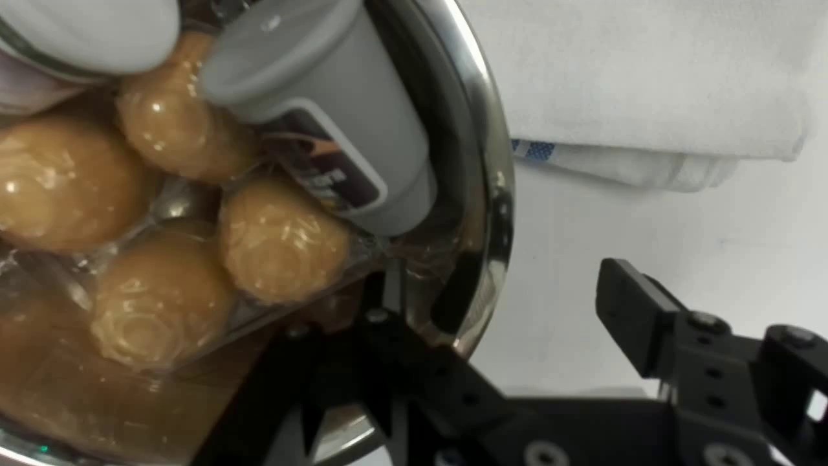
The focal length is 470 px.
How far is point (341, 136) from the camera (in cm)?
10.7
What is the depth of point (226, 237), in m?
0.131
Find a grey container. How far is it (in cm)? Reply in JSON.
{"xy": [297, 72], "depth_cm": 9.5}
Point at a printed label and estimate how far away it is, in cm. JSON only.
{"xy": [306, 141], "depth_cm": 10.7}
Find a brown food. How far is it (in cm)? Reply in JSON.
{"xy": [286, 241], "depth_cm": 12.7}
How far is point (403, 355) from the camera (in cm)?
10.3
